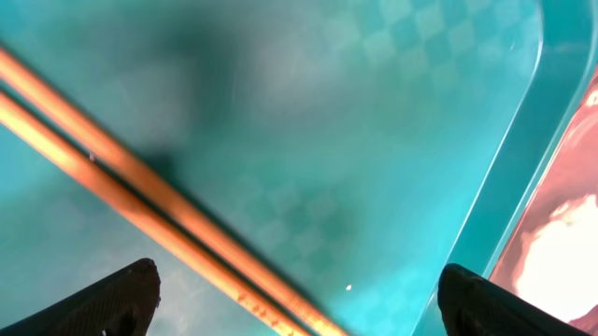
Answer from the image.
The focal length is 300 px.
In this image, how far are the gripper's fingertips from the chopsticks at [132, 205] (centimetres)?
7.2 cm
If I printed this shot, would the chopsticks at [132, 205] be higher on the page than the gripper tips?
yes
